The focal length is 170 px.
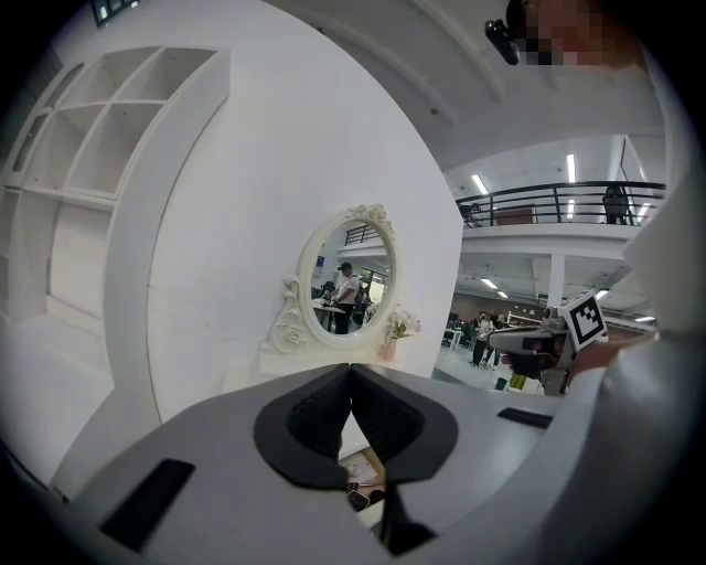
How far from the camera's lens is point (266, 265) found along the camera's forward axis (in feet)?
1.939

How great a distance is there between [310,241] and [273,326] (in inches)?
14.66

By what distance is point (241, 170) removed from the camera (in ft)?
1.626

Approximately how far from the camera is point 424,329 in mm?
1114

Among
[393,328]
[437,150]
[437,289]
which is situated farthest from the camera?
[437,150]

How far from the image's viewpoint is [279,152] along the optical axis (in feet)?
1.808

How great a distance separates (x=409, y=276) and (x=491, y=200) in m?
3.528

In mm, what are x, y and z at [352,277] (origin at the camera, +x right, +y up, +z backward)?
(5, 25, -798)

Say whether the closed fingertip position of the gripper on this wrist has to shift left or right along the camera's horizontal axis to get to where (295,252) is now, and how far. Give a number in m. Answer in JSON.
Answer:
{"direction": "left", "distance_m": 0.231}

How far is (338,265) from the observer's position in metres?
0.746

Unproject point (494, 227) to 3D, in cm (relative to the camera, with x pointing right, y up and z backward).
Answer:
(259.9, 99.7, -239.3)

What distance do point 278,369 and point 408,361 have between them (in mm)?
886

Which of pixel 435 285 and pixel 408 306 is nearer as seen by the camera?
pixel 408 306

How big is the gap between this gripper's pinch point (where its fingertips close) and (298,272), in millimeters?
574

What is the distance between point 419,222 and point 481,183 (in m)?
4.265

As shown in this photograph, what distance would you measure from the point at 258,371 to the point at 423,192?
1315 millimetres

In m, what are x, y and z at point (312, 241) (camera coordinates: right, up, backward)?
(-0.155, 0.167, -0.648)

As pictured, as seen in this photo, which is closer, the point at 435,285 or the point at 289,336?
the point at 289,336

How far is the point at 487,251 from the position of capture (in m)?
2.556

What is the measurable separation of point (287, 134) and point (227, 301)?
2.408 ft

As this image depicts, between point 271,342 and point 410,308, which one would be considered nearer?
point 271,342

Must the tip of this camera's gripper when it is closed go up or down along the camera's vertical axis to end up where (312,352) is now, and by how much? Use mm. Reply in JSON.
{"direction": "down", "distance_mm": 251}

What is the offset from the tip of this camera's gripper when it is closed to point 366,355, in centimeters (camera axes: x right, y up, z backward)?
(7.4, -33.7, -73.4)

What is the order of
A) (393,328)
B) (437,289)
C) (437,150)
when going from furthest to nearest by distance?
(437,150) → (437,289) → (393,328)

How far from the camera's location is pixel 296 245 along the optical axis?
25.10 inches

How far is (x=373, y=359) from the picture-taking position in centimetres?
84.0

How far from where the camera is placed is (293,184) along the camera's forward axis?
0.601 metres
